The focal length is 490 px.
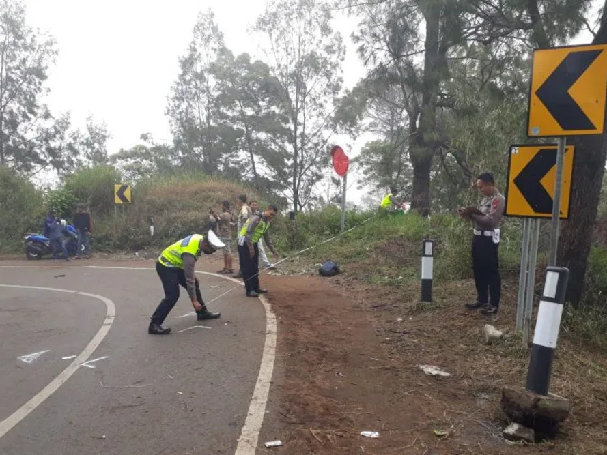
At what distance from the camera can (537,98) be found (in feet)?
14.8

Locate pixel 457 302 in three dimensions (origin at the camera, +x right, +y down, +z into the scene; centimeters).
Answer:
(236, 115, 756)

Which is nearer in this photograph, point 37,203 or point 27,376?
point 27,376

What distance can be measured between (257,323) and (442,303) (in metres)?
2.88

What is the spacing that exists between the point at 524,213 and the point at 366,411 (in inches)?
102

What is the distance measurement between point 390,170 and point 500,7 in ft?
42.8

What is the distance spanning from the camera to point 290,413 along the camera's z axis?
412cm

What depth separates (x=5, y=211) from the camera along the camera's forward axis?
2030 cm

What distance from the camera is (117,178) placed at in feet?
72.1

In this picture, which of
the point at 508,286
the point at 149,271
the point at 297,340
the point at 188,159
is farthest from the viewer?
the point at 188,159

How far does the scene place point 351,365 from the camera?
5.32m

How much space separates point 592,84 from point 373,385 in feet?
11.0

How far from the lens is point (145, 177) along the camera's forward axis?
2359 centimetres

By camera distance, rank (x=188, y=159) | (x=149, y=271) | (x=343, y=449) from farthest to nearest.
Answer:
(x=188, y=159)
(x=149, y=271)
(x=343, y=449)

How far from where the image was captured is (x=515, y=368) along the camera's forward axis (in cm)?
494

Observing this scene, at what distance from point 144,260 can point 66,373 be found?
1175cm

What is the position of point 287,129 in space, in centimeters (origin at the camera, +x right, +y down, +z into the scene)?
(-112, -667, 3342)

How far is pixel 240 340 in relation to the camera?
20.9ft

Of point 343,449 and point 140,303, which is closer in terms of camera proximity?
point 343,449

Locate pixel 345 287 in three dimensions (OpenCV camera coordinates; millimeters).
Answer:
(874, 1242, 10139)

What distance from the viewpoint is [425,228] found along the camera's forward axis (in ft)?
43.5

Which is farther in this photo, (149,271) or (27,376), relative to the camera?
(149,271)

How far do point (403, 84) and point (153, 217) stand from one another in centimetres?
1308
